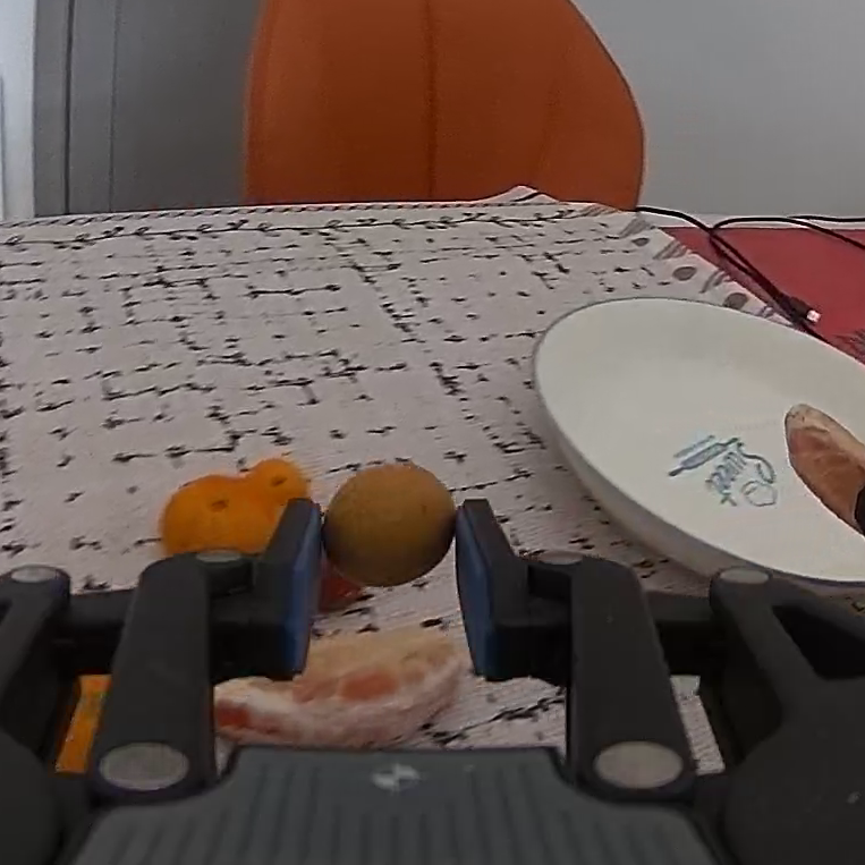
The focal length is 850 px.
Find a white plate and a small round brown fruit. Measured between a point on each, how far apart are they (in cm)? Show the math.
White plate: pixel (669, 399), depth: about 39.1 cm
Small round brown fruit: pixel (391, 511), depth: about 14.2 cm
Gap across the image: about 13.3 cm
Depth gap = 39.1 - 14.2 = 24.9 cm
Straight-line distance = sqrt(gap across the image^2 + depth gap^2) = sqrt(13.3^2 + 24.9^2) = 28.2 cm
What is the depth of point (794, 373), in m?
0.40
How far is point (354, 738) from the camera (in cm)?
20.9
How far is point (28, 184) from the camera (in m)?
1.60
